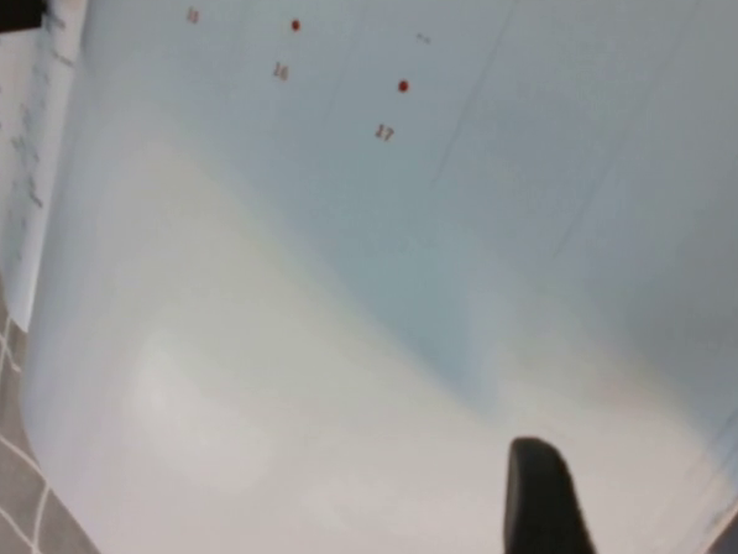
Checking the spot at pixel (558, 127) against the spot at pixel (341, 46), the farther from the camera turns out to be the spot at pixel (341, 46).
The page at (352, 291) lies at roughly 6.7 inches from the camera.
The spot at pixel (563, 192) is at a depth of 5.6 inches.
